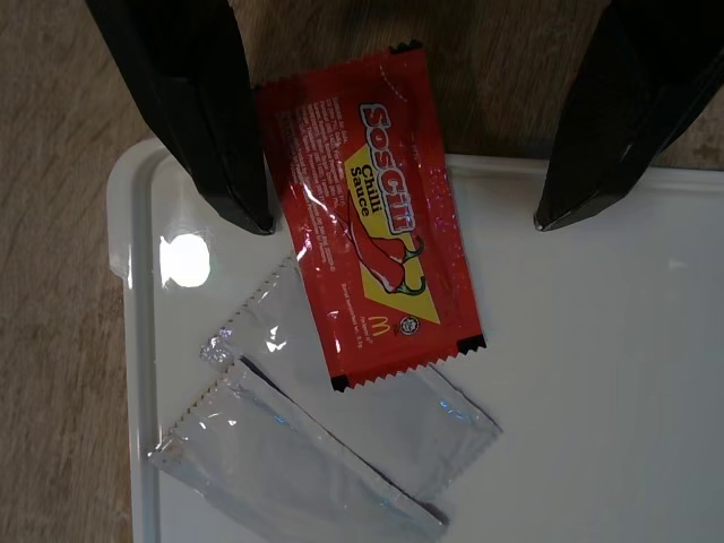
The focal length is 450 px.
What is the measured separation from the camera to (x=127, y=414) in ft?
0.407

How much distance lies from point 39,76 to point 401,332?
111 mm

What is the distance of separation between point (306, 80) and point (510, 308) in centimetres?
7.1

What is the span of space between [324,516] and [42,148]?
12.1 centimetres

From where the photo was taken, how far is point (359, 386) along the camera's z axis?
111 mm

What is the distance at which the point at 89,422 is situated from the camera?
0.412 feet

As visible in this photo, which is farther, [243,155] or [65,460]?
[65,460]

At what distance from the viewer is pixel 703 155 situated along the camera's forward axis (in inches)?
4.25

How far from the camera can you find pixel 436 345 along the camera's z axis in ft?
0.358

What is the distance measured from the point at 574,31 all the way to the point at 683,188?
0.046 metres

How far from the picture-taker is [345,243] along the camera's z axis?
103 millimetres

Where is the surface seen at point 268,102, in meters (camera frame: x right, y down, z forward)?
(-0.021, -0.039, 0.097)

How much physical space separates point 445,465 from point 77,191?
12.0 cm

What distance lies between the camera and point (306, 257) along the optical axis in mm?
104

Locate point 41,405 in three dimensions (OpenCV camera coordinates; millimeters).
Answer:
(-91, 35, 124)

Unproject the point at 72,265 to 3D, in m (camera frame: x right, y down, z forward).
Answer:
(-0.077, -0.004, 0.118)

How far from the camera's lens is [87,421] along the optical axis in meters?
0.126

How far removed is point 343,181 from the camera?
0.100 metres
